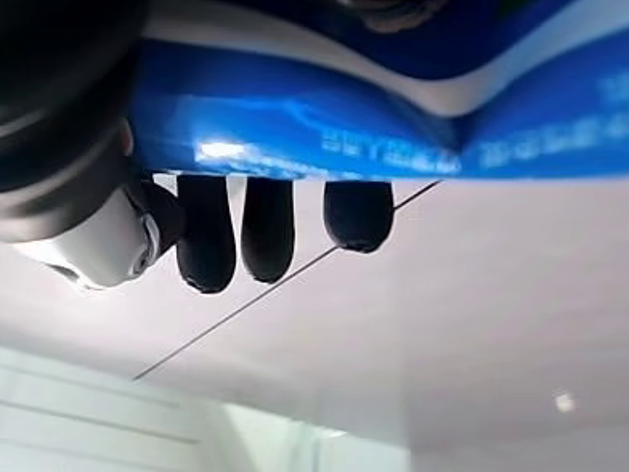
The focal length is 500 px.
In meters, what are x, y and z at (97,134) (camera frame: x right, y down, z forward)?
(-0.027, -0.013, 0.061)

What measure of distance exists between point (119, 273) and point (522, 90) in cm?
7.8

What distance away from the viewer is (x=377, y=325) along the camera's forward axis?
28.77 inches

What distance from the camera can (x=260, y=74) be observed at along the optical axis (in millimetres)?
65

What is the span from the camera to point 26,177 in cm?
5.7

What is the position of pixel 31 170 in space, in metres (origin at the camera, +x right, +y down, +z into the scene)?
(-0.034, -0.008, 0.057)

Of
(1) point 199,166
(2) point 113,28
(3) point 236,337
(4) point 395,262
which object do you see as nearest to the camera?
(2) point 113,28

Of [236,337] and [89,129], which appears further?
[236,337]

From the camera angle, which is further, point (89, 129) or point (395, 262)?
point (395, 262)

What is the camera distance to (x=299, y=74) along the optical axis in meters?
0.065

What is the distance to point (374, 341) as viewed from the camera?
30.64 inches

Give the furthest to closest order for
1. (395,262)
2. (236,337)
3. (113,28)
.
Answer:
(236,337)
(395,262)
(113,28)

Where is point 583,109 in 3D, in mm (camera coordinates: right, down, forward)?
(29, -14, 60)

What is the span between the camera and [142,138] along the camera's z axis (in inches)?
2.86

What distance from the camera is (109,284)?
10.4cm

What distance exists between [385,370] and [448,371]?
96 millimetres

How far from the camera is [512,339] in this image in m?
0.740

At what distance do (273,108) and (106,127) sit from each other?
22 mm

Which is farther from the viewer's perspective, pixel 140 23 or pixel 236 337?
pixel 236 337

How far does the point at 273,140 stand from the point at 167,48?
19 mm

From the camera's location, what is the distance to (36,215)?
0.066 meters

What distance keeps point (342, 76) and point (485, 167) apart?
0.069 ft
